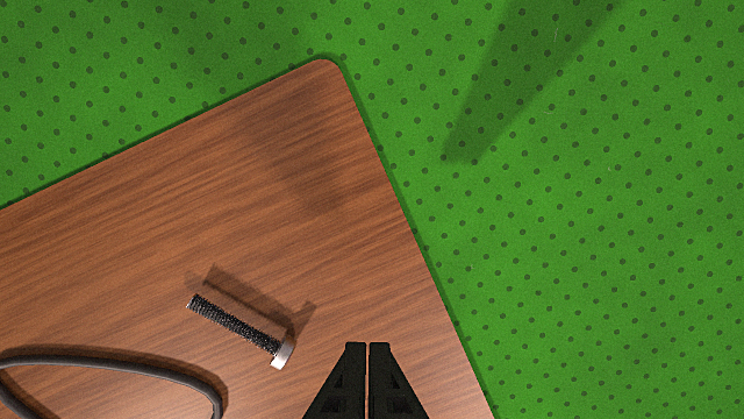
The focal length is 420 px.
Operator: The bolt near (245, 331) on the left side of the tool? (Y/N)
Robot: Y
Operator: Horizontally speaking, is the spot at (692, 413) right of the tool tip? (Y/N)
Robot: Y
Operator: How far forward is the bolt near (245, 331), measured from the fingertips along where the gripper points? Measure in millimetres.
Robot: about 39 mm
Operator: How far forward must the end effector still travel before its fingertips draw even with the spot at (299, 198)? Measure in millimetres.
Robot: about 49 mm
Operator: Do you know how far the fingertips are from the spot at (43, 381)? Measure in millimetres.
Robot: about 173 mm
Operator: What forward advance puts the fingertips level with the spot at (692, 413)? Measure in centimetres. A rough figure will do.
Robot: about 5 cm
